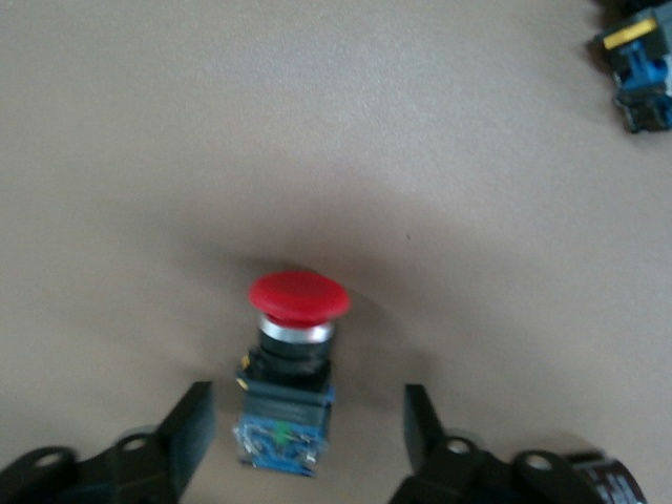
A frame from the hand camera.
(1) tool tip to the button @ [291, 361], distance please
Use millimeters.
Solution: 20
